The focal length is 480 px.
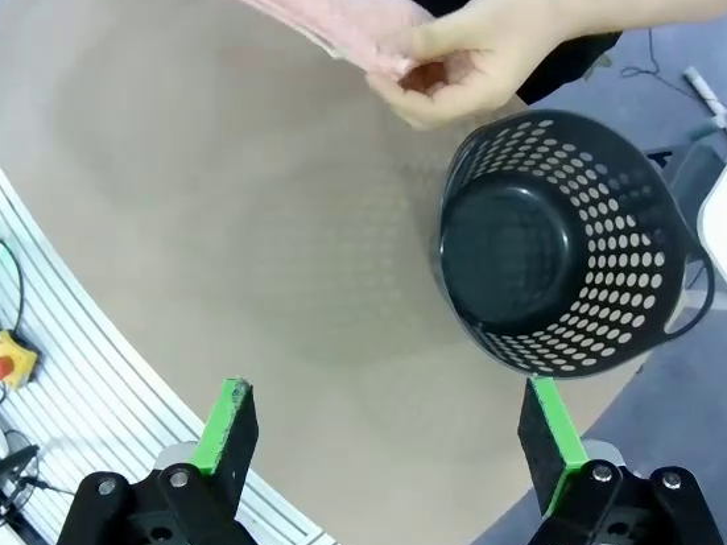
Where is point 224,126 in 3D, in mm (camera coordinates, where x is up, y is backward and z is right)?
(190, -586, -181)

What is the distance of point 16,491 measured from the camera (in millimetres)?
672

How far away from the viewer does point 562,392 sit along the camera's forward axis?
593 mm

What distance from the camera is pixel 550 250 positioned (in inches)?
23.31

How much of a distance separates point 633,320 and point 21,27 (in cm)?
99.1

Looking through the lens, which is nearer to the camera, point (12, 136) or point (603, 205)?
point (603, 205)

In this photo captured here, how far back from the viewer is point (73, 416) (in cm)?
72.1

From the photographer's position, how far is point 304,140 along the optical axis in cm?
58.8

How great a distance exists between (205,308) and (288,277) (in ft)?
0.376

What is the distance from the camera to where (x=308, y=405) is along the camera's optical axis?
1.919ft

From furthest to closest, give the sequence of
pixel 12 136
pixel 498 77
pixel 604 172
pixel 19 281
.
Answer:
pixel 19 281 > pixel 12 136 > pixel 604 172 > pixel 498 77

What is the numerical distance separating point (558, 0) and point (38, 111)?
0.704 m

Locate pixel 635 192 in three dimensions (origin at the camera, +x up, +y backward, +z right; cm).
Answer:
(8.4, -44.1, 28.5)

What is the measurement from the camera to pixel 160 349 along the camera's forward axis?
58.1cm

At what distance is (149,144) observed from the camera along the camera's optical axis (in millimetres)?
584

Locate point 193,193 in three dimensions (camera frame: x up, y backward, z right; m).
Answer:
(0.101, -0.584, -0.220)

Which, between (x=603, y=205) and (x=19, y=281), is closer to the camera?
(x=603, y=205)

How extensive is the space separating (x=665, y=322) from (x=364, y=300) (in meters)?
0.349

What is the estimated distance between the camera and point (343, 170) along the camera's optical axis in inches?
23.18

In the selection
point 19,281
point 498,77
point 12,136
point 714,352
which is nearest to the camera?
point 498,77

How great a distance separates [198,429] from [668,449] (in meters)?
1.709

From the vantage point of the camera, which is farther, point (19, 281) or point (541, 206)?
point (19, 281)

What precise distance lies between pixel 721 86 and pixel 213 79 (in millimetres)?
2067
